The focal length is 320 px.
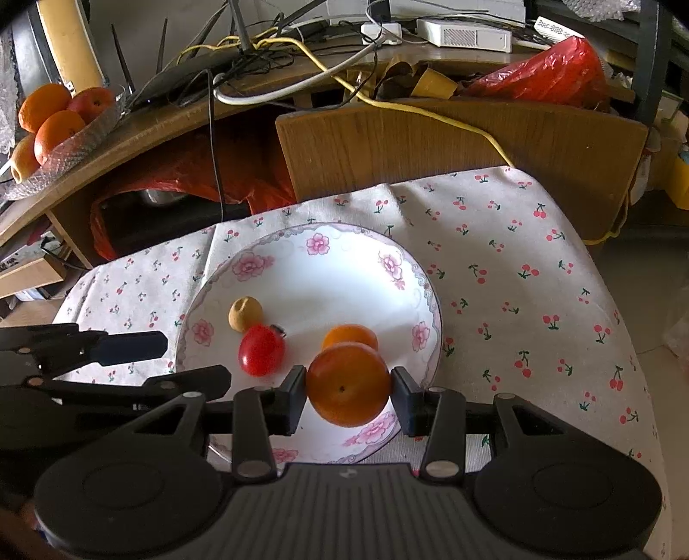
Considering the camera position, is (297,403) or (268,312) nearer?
(297,403)

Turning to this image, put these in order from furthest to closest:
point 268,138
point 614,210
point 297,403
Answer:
point 268,138 > point 614,210 > point 297,403

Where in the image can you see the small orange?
(350, 337)

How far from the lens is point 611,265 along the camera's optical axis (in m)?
0.485

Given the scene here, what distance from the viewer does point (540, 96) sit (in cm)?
22.3

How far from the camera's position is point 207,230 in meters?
0.318

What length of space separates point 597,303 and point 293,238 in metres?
0.242

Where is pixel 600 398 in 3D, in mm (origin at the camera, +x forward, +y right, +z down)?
(155, 166, 65)

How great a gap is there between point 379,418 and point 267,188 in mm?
354

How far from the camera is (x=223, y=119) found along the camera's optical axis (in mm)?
408

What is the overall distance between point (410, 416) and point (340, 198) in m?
0.250

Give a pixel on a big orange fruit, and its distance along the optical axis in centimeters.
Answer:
(348, 384), 12.0 centimeters

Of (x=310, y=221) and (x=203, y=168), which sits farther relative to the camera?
(x=203, y=168)

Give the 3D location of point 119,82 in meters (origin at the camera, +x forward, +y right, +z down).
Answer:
(0.374, -0.420, -0.401)

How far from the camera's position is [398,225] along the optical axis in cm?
25.6

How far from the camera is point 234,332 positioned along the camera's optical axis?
0.751 ft

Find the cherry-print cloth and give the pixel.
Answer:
[517,280]

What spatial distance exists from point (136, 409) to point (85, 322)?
0.302 m

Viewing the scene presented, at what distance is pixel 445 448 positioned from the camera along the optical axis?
0.064 metres

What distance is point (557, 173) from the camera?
279 millimetres
